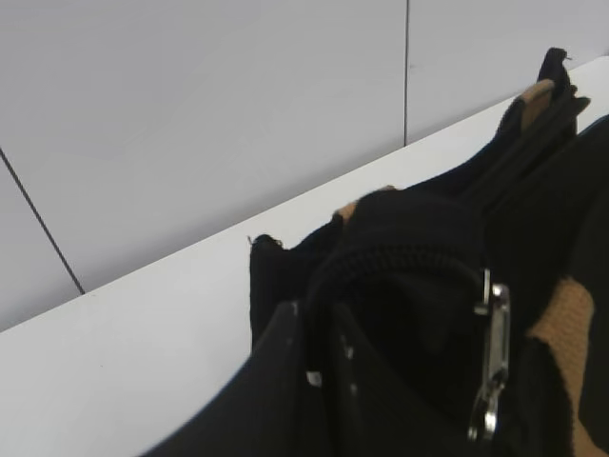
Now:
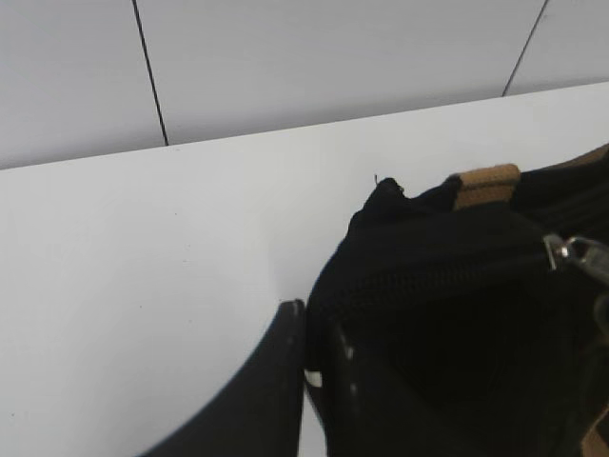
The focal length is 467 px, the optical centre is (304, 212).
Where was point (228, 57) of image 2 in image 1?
[122, 187]
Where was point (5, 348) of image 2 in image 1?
out of view
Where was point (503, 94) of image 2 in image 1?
[405, 144]
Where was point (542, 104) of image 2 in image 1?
[441, 141]
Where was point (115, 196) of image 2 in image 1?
[31, 368]
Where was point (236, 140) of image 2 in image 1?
[155, 265]
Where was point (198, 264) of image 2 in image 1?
[135, 413]
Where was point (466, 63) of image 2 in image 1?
[358, 126]
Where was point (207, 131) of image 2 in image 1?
[124, 267]
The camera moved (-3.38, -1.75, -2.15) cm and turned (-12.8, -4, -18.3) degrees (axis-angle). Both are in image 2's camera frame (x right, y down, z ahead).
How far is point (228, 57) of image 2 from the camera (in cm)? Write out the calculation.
Match in image 1: (122, 187)
Lens distortion: small
Without the rotation = (122, 187) rotated by (12.8, 4, 18.3) degrees = (184, 30)
Shift in x = 184 - 228 = -44 px
Pixels from centre = 184 - 304 = -120 px
Depth = (focal length * move right - pixels from centre * move ahead) / shift = (467 * (-3.38) - (-120) * (-2.15)) / (-44) = (-1578.46 - 258) / (-44) = -1836.46 / (-44) = 41.7 cm
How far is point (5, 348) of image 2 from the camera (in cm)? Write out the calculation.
Match in image 1: out of view, so can't triangulate
Depth by eye ≈ 32.2 cm
